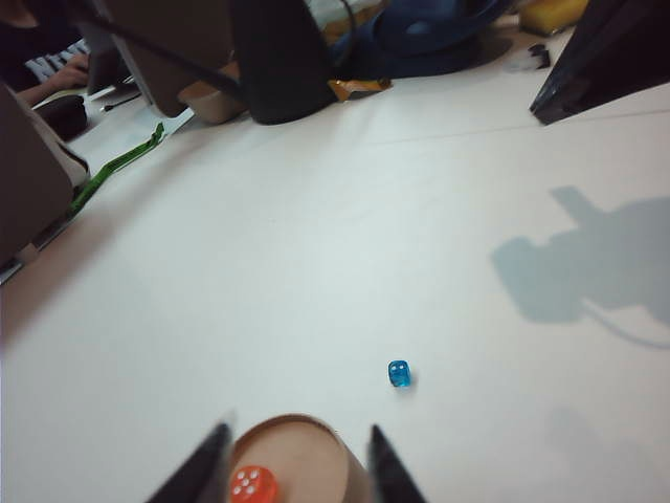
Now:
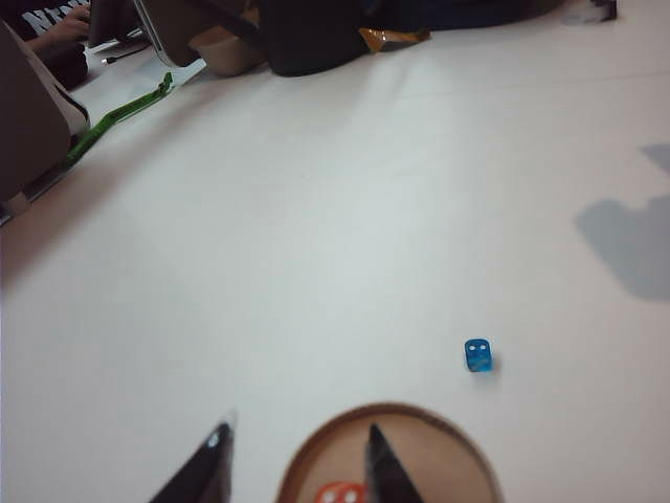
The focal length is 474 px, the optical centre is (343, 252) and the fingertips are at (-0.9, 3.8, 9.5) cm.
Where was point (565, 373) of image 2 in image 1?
[466, 386]
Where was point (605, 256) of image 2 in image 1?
[510, 287]
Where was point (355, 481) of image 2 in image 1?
[270, 475]
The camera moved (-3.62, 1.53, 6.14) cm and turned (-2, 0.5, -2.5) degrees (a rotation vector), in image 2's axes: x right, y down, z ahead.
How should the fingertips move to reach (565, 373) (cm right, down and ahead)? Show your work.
In image 1: (466, 386)
Lens distortion: small
Corrected for the turn = (466, 386) rotated by (2, -0.5, 2.5) degrees = (455, 373)
Disparity in x = 455 - 565 = -110 px
Pixels from centre = 455 - 343 = 112 px
Depth = (focal length × move right - pixels from centre × move ahead) / disparity = (474 × (-3.62) - 112 × 6.14) / (-110) = (-1715.88 - 687.68) / (-110) = -2403.56 / (-110) = 21.9 cm
Right of the camera = (x - centre x) × depth / focal length = (565 - 343) × 21.9 / 474 = 10.3 cm
Down from the camera = (y - centre y) × depth / focal length = (373 - 252) × 21.9 / 474 = 5.6 cm
Offset = (right, down, depth) - fingertips = (10.3, 5.6, 21.9) - (-0.9, 3.8, 9.5) = (11.2, 1.8, 12.4) cm
Would the fingertips close on that exact spot? no
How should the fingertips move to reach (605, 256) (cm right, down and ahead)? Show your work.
In image 1: (510, 287)
Lens distortion: small
Corrected for the turn = (510, 287) rotated by (2, -0.5, 2.5) degrees = (504, 277)
Disparity in x = 504 - 605 = -101 px
Pixels from centre = 504 - 343 = 161 px
Depth = (focal length × move right - pixels from centre × move ahead) / disparity = (474 × (-3.62) - 161 × 6.14) / (-101) = (-1715.88 - 988.54) / (-101) = -2704.42 / (-101) = 26.8 cm
Right of the camera = (x - centre x) × depth / focal length = (605 - 343) × 26.8 / 474 = 14.8 cm
Down from the camera = (y - centre y) × depth / focal length = (256 - 252) × 26.8 / 474 = 0.2 cm
Offset = (right, down, depth) - fingertips = (14.8, 0.2, 26.8) - (-0.9, 3.8, 9.5) = (15.7, -3.6, 17.3) cm
Would the fingertips close on that exact spot? no
